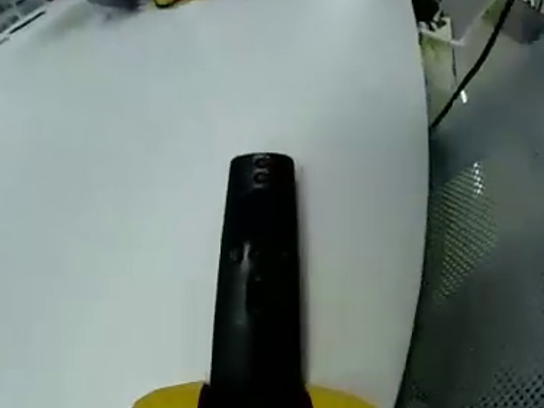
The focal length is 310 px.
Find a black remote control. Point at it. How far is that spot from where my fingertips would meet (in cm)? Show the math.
Where the fingertips would meet: pixel (253, 351), depth: about 12.4 cm
Black remote control: pixel (254, 400), depth: about 10.0 cm
Ahead = object depth - fingertip depth = 10.0 - 12.4 = -2.4 cm
Right of the fingertips: about 0.1 cm
Down from the fingertips: about 1.0 cm
Distance = sqrt(ahead^2 + right^2 + down^2) = sqrt((-2.4)^2 + 0.1^2 + 1.0^2) = 2.6 cm
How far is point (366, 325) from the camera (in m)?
0.138
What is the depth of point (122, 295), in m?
0.146
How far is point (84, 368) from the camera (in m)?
0.126
